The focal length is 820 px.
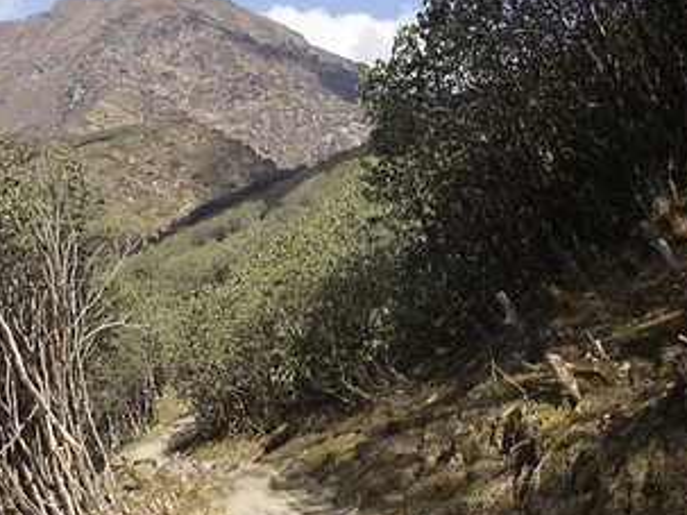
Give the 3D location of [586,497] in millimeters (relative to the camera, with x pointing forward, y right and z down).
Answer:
(8348, 2397, 2397)

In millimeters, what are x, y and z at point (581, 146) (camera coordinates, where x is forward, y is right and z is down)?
(16640, 4649, -2176)

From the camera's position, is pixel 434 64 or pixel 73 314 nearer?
pixel 73 314

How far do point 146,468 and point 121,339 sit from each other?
18241 millimetres

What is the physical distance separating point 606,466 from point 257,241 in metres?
66.8

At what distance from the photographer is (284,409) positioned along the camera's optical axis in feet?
94.2

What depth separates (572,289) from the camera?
1551 cm

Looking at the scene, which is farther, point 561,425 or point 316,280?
point 316,280

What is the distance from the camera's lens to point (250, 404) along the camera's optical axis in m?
31.1

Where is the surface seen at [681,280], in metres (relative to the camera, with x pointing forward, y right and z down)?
(11.24, 4.43, 0.31)

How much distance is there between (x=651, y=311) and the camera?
455 inches

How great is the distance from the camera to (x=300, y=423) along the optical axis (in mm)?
25477

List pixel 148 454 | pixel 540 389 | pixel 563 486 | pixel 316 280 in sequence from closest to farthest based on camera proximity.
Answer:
1. pixel 563 486
2. pixel 540 389
3. pixel 316 280
4. pixel 148 454

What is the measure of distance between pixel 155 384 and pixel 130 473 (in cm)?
3918

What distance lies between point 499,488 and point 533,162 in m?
8.83

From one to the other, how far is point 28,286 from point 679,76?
11.2 m

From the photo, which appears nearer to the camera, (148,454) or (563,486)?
(563,486)

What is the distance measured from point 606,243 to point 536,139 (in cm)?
265

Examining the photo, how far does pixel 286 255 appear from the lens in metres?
30.0

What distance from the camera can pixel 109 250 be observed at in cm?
1893

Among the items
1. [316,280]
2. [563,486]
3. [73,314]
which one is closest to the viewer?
[563,486]

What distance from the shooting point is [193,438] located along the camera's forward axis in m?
35.1

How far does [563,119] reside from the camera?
1691 cm
